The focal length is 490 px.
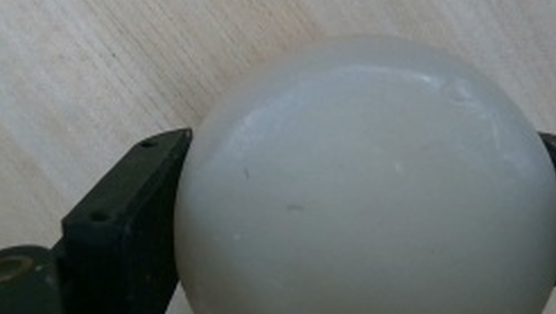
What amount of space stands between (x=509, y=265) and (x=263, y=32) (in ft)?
0.272

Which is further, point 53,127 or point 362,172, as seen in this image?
point 53,127

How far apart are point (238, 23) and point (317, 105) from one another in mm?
64

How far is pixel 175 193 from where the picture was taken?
85mm

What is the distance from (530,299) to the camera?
0.077 meters

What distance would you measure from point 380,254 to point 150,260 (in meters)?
0.034

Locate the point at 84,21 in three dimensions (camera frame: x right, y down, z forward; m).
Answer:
(-0.049, -0.035, 0.128)

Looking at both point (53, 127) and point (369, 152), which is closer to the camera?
point (369, 152)

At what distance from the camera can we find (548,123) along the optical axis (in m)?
0.132

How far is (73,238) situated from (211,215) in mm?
20

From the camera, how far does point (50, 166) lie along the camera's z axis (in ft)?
0.441

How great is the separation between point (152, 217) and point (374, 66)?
0.040 metres

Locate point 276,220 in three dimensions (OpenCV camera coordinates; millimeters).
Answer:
(0, 9, 75)

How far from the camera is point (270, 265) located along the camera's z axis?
7.7 centimetres

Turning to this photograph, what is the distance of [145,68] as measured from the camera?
0.130m

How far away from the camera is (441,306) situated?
7.5 centimetres

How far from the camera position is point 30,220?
0.449 feet

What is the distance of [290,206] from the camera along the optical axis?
74 millimetres

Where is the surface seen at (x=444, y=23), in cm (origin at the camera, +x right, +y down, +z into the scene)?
(4.5, -3.6, 12.7)
